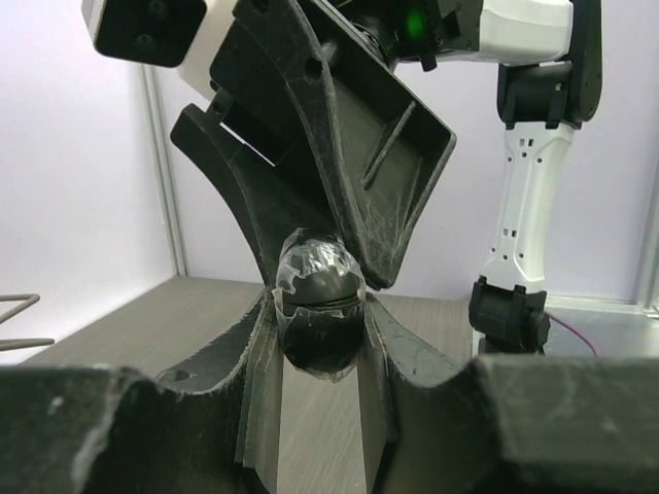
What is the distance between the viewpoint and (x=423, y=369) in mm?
75

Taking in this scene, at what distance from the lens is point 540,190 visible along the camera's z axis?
44.5 cm

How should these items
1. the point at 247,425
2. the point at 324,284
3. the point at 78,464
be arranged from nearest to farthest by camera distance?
the point at 78,464
the point at 247,425
the point at 324,284

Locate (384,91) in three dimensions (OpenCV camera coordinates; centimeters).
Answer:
(2.1, -6.2, 15.8)

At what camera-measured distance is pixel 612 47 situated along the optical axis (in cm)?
64.4

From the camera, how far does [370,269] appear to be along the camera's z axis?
125 millimetres

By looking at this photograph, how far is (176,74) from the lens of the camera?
0.894 metres

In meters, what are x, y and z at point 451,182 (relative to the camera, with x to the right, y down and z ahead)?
(0.233, -0.128, 0.778)

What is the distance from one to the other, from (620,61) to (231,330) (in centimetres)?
80.3

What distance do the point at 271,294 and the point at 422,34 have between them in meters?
0.209

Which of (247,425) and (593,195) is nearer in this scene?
(247,425)

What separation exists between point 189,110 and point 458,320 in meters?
0.641

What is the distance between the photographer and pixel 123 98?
0.857 meters

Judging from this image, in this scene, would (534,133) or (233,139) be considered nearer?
(233,139)

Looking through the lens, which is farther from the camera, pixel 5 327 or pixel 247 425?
pixel 5 327

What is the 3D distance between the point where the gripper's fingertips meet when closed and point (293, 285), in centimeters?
4.8

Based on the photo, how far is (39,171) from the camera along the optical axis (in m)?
0.702

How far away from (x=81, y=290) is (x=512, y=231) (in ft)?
2.569

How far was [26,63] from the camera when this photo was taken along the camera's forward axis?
67.0 centimetres

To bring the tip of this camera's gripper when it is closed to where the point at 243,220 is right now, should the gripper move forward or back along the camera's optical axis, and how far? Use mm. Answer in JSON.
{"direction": "forward", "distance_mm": 33}

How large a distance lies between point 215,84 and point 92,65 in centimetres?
76.5

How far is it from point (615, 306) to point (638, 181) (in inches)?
8.86

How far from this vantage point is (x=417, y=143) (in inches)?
6.61

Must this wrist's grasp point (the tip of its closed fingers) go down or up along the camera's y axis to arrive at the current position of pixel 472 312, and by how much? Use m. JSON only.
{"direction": "down", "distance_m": 0.061}

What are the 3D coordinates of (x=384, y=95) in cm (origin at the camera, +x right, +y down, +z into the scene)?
(2.1, -6.1, 15.9)

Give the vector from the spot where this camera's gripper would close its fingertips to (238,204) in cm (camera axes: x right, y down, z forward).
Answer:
(-3.9, -3.9, 3.6)

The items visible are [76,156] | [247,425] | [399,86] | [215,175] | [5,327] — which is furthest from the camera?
[76,156]
